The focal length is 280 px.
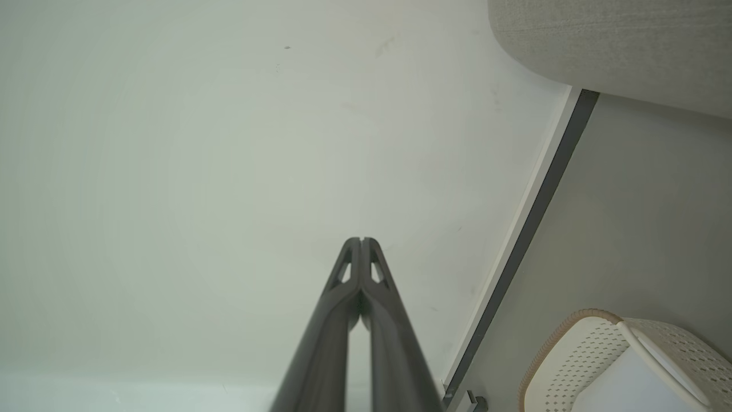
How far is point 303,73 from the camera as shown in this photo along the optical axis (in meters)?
0.481

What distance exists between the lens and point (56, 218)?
1.912ft

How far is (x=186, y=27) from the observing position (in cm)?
43.4

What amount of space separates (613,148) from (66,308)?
1.345 meters

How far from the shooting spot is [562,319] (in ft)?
1.947

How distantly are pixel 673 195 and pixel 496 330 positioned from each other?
1.870 ft

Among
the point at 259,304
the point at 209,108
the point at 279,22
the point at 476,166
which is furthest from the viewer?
the point at 259,304

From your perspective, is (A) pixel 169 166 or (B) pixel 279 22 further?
(A) pixel 169 166

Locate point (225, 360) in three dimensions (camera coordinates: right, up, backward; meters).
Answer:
(-0.444, -0.426, -0.881)

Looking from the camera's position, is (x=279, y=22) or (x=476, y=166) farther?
(x=476, y=166)

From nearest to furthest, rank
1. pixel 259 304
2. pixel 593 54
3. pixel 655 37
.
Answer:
pixel 655 37, pixel 593 54, pixel 259 304

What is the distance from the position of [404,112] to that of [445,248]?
0.346m

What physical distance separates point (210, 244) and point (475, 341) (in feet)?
2.736

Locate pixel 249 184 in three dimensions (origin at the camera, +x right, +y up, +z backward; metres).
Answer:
(-0.241, 0.090, -0.582)

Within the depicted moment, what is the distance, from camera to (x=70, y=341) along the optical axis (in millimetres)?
785

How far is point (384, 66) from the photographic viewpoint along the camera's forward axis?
1.584ft

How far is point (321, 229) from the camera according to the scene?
2.132ft

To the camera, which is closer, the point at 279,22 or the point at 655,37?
the point at 655,37

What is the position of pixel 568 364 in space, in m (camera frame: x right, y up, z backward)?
(0.349, -0.234, -0.461)

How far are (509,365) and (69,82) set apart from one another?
1156mm

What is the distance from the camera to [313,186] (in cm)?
59.3

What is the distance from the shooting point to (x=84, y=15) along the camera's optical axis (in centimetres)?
40.7

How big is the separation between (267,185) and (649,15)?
575mm
